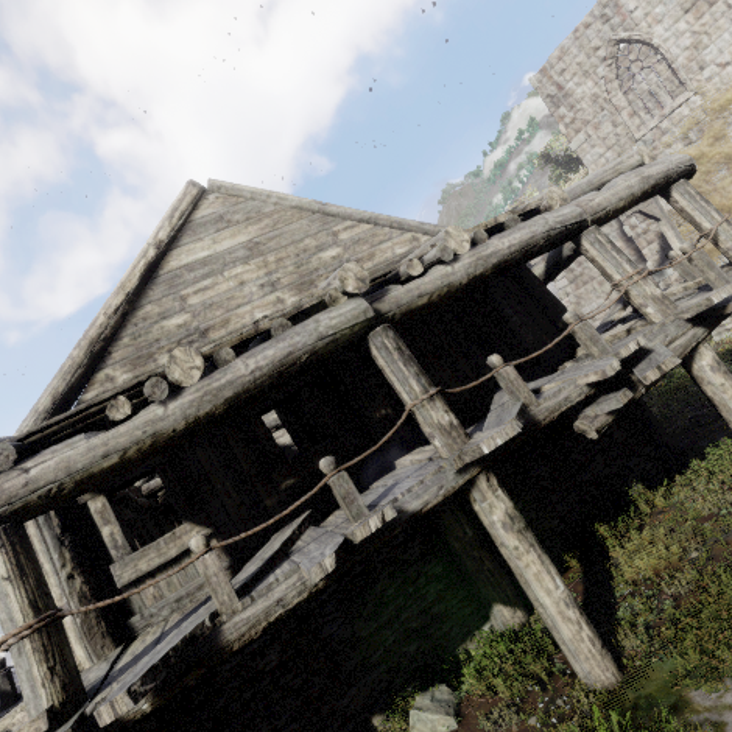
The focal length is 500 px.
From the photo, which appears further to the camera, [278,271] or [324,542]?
[278,271]

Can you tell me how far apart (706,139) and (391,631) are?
1786 cm

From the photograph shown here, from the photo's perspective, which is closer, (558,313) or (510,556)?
(510,556)

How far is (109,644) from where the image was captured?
595cm

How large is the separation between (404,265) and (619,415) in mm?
3511

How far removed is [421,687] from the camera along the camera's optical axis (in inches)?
257

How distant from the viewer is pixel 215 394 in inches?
215

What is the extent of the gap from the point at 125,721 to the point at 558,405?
5.63m

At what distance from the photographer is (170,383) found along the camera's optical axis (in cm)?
579

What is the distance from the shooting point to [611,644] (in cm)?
576

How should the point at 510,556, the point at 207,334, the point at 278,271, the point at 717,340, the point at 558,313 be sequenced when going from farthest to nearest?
the point at 717,340, the point at 558,313, the point at 278,271, the point at 207,334, the point at 510,556

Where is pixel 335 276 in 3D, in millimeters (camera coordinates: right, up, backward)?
(-386, 1124, -6333)

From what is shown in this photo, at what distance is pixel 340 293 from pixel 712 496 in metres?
6.36

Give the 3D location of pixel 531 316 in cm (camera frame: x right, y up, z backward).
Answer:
(323, 95, -975)

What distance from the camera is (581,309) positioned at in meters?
23.1

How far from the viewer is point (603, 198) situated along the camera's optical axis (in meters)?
8.08

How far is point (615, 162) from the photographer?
9450mm

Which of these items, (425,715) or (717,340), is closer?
(425,715)

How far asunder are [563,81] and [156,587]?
20.9m

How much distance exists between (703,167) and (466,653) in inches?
677

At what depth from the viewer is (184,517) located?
22.6 ft

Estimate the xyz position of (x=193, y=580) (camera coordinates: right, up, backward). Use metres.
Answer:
(-2.33, -2.90, -6.64)

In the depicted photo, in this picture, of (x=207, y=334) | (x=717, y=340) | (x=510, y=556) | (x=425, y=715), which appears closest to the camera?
(x=510, y=556)
